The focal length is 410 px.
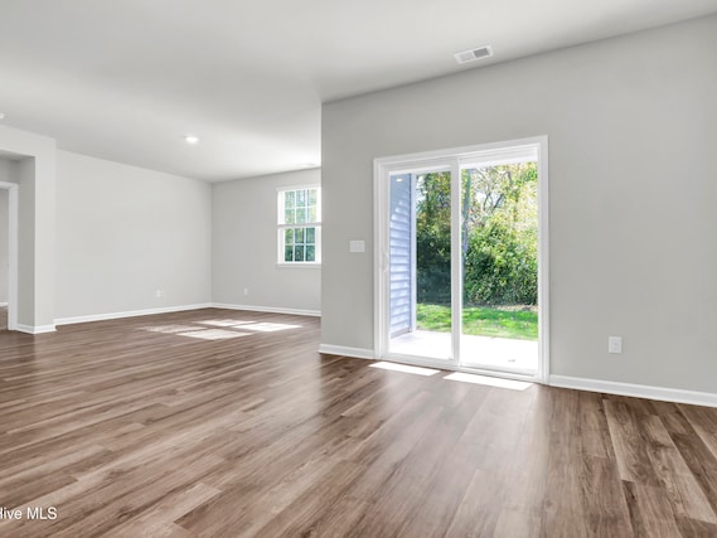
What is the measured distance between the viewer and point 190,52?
338 cm

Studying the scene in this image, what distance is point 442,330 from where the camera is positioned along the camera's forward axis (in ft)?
13.1

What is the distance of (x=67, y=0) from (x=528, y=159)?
3.62 m

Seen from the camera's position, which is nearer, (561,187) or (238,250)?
(561,187)

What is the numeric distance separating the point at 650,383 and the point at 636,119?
6.37 feet

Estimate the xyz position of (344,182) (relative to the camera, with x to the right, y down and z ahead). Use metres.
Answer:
(-0.15, -0.91, 4.36)

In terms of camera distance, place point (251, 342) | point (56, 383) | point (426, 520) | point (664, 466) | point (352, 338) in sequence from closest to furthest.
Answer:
point (426, 520)
point (664, 466)
point (56, 383)
point (352, 338)
point (251, 342)

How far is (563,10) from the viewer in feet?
9.38

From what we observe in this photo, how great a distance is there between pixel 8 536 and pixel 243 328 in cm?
486

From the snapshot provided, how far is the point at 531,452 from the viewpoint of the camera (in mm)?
2169

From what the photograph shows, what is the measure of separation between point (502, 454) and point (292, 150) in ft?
17.7

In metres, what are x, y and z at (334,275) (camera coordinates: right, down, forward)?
(-0.26, 0.07, 4.43)

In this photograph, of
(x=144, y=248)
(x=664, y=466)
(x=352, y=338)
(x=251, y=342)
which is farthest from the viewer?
(x=144, y=248)

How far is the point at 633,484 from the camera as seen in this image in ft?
6.13

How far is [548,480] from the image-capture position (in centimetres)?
189

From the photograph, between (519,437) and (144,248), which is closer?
(519,437)

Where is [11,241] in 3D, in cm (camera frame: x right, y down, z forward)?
(-504, -40, 586)

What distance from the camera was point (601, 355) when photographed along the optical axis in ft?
10.6

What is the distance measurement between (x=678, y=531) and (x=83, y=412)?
10.4ft

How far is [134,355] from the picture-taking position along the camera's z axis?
4318 mm

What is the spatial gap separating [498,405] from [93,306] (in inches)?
265

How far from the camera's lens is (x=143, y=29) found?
9.98ft

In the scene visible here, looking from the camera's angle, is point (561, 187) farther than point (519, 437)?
Yes
